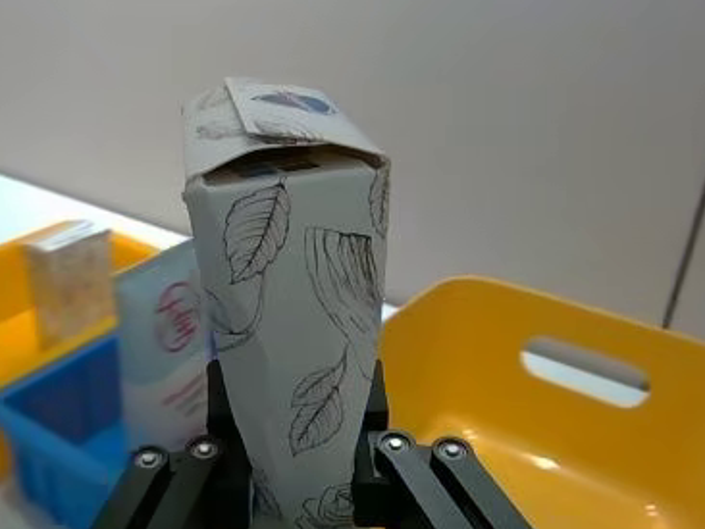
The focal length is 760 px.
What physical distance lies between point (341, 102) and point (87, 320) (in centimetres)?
29.5

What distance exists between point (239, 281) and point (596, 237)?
54.2 cm

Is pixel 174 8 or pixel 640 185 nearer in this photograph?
pixel 640 185

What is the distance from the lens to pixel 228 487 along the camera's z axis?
145 mm

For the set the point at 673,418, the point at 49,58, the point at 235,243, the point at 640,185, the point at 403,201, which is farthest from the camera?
the point at 49,58

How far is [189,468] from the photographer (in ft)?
0.474

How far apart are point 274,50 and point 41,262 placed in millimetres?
296

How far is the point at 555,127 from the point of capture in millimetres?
612

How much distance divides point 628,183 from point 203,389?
367 millimetres

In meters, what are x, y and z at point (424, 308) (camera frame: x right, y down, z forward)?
(0.046, 0.030, 0.512)

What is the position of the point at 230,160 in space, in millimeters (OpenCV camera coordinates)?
(-21, -18, 128)

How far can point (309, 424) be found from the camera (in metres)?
0.143

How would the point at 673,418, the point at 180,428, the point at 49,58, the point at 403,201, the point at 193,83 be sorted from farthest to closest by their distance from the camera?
1. the point at 49,58
2. the point at 193,83
3. the point at 403,201
4. the point at 673,418
5. the point at 180,428

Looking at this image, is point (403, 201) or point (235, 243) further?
point (403, 201)

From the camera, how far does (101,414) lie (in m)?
0.512

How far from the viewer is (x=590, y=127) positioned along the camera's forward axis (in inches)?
23.60

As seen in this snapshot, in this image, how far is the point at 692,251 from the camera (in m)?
0.599

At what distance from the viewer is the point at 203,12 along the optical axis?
72.4cm

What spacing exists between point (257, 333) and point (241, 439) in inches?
1.19

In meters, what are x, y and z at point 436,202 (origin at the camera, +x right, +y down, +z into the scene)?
(0.071, -0.053, 0.681)

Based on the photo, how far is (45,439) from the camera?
0.412m

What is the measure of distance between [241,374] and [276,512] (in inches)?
1.30

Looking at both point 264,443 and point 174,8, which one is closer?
point 264,443
